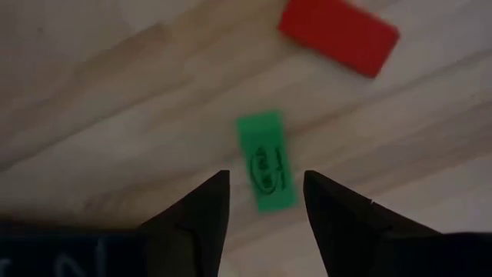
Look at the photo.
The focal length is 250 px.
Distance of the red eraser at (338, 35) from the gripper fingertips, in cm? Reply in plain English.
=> The gap from the gripper tips to the red eraser at (338, 35) is around 6.8 cm.
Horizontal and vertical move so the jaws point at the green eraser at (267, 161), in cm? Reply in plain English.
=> To center the green eraser at (267, 161) on the tool axis, the gripper moves 0.1 cm left and 0.5 cm up.
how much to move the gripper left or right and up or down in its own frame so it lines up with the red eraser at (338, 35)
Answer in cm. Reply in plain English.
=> To center the red eraser at (338, 35) on the tool axis, the gripper moves 2.7 cm right and 6.1 cm up.
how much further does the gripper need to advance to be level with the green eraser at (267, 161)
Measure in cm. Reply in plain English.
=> Along where the gripper points, the separation between its tips and the green eraser at (267, 161) is 1.4 cm.
